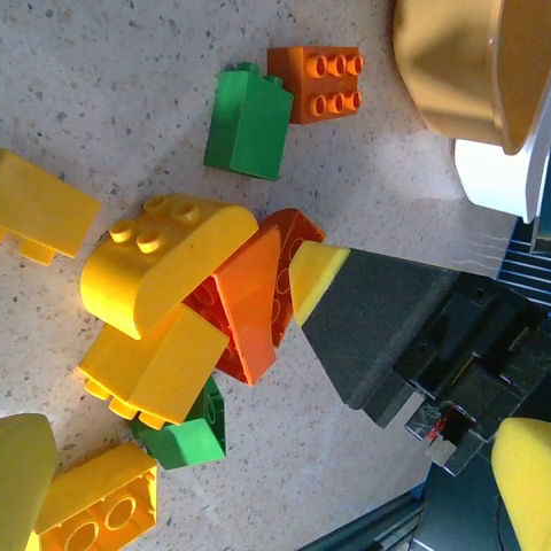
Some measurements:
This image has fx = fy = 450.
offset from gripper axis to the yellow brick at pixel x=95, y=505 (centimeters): 6.4 to the left / 7.5 down
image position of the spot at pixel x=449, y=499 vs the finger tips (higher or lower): lower
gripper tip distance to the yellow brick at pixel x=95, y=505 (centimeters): 10.6
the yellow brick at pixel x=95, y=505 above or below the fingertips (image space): below
